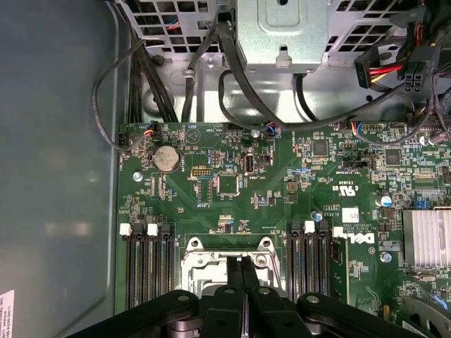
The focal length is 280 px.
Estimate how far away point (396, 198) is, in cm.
22.3
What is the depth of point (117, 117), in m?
0.229
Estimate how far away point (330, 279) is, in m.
0.213
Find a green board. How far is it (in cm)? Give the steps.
Pixel: (224, 200)
Edge pixels: (117, 216), (402, 225)
Span in the image = √((402 − 117)² + (225 − 216)²) = 285 px
Physical span ≈ 22.9 cm
Depth = focal length × physical span ÷ span in the image = 280 × 22.9 ÷ 285 = 22.5 cm
